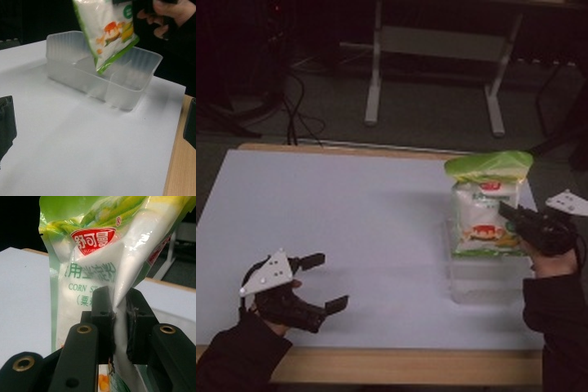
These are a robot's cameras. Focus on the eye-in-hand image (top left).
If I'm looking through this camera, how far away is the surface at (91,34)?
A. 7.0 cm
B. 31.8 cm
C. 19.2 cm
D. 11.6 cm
B

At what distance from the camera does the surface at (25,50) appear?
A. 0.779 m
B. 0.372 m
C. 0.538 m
C

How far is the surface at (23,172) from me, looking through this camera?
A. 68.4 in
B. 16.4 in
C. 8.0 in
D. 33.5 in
C

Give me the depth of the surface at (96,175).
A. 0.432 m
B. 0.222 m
B

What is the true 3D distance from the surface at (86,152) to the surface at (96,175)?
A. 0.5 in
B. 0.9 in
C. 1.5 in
C

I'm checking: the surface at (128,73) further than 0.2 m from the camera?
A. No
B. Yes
B

